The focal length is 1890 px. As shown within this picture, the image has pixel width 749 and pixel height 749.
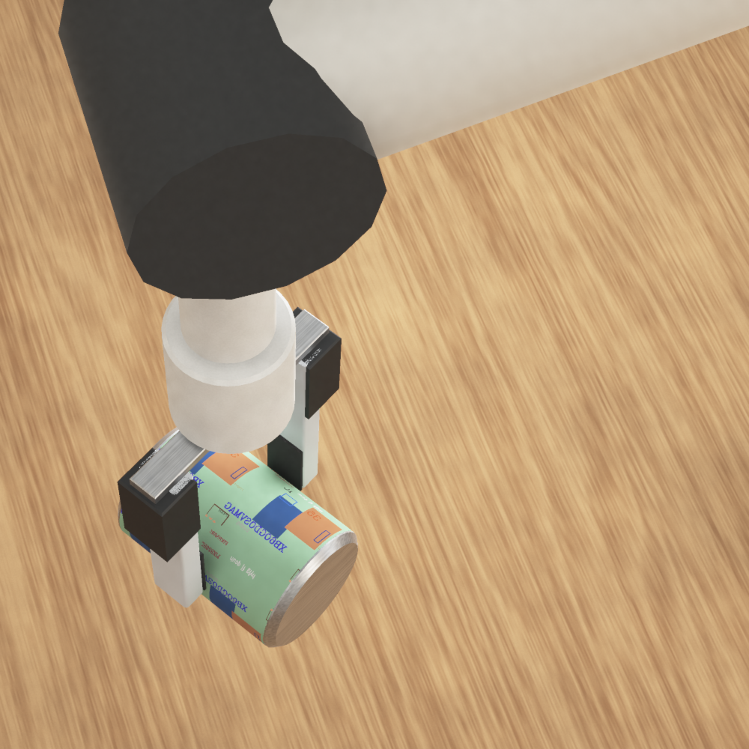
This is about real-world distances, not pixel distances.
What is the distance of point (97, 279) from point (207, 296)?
2.391 ft

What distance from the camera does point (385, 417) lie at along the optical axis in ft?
4.483

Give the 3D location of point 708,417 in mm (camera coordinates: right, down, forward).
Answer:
(243, 31, 1377)

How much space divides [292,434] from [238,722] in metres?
0.352

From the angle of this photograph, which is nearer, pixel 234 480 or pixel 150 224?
pixel 150 224

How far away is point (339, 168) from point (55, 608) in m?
0.694

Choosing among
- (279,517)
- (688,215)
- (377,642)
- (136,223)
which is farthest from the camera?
(688,215)

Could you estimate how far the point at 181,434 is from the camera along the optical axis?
868 millimetres

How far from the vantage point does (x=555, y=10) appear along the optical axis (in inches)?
26.11

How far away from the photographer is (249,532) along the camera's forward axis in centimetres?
95.6

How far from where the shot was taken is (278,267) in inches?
27.66

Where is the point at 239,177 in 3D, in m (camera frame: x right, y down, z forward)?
(-0.046, -0.067, 0.647)

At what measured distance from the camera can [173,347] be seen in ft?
2.680

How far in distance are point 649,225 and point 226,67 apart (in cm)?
85.5

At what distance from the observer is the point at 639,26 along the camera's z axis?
0.673 meters

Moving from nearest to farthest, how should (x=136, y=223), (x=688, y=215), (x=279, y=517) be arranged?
1. (x=136, y=223)
2. (x=279, y=517)
3. (x=688, y=215)

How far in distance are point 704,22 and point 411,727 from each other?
0.681 meters

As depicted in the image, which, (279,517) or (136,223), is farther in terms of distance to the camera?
(279,517)

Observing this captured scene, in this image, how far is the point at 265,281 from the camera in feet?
2.322

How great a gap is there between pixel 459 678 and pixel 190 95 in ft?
2.305

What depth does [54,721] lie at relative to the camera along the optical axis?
4.077ft

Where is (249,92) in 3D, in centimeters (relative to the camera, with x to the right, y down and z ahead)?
(-4.3, -9.6, 64.2)
